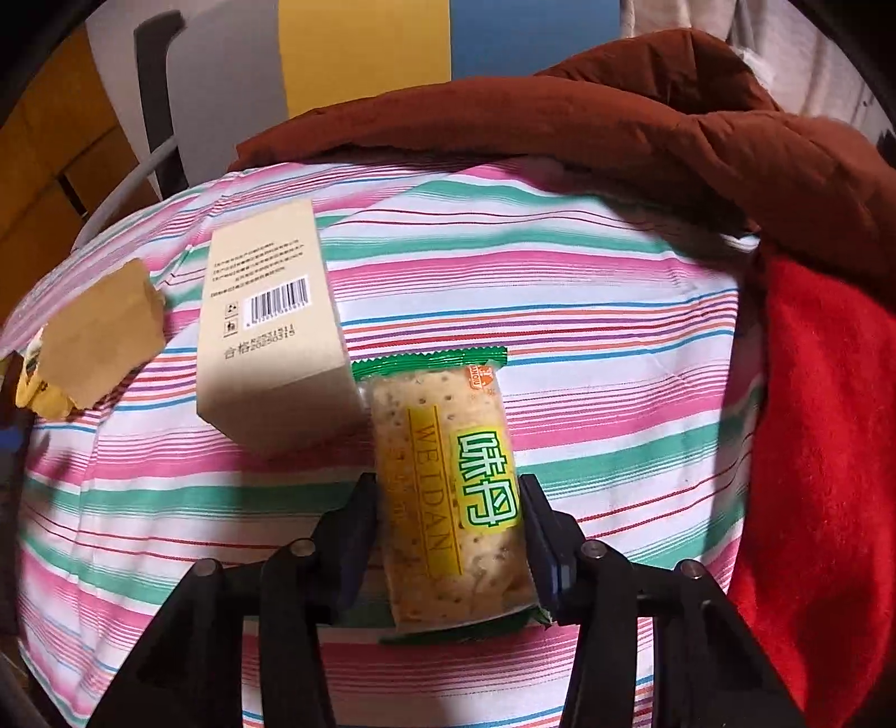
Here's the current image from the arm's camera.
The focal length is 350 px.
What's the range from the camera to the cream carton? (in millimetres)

96

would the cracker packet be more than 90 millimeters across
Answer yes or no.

no

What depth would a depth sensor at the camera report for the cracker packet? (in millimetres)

102

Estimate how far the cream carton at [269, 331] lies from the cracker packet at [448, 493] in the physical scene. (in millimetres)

75

